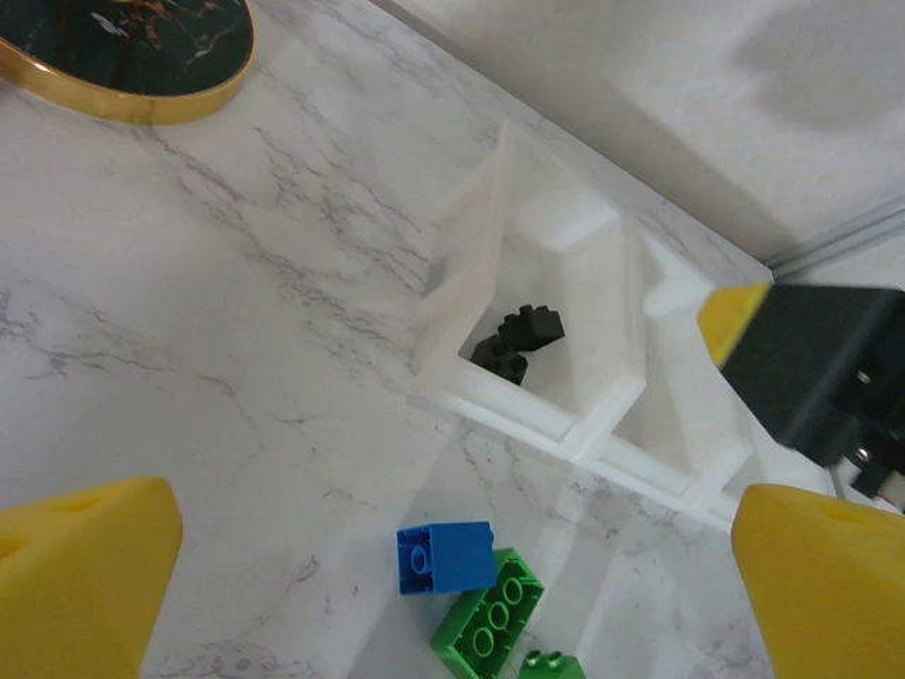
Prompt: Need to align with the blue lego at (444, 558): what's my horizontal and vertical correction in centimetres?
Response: 0.6 to the left, 15.1 down

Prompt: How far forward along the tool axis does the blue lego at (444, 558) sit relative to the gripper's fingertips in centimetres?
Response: 11.1

